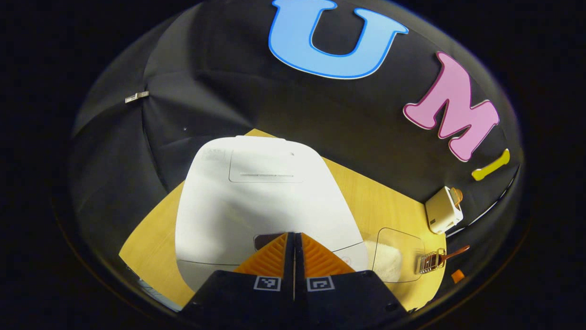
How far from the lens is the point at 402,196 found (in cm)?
56.8

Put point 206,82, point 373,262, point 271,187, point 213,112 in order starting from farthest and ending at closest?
1. point 213,112
2. point 206,82
3. point 373,262
4. point 271,187

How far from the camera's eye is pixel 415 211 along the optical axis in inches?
20.18

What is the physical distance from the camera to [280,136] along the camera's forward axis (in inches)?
23.13

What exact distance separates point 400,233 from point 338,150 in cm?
43.4

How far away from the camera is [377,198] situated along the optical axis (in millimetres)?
521

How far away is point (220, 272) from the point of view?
0.061 m

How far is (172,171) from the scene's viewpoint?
0.562m

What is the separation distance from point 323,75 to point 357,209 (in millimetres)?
467

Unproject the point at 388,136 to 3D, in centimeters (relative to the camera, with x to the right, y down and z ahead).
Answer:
(29.1, -10.2, 39.3)

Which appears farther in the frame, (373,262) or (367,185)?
(367,185)

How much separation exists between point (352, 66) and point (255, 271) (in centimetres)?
43.3

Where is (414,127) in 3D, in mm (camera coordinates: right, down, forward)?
(349, -129, 322)

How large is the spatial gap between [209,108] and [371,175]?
0.726 metres

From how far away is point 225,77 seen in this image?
0.398 metres

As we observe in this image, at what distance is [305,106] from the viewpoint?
42.8 cm
